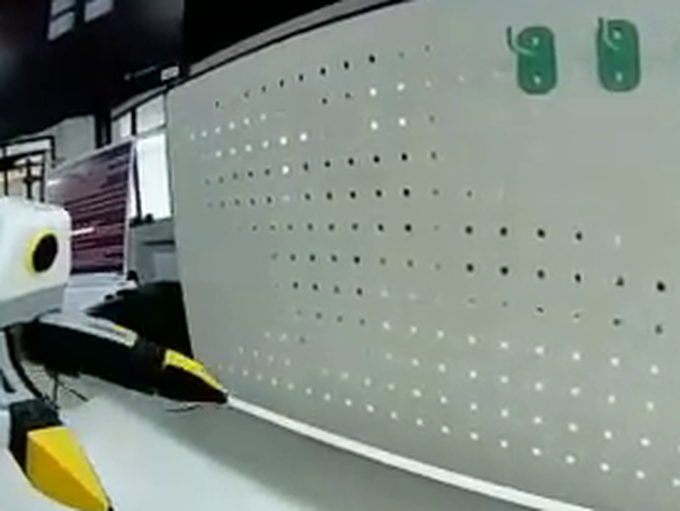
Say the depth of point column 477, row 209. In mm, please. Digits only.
340
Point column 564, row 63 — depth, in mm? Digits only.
282
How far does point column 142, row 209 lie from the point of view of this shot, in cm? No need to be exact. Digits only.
569
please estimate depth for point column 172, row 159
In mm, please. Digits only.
600
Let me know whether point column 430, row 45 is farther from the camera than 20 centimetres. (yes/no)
yes
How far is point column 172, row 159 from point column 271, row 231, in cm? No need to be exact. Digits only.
20
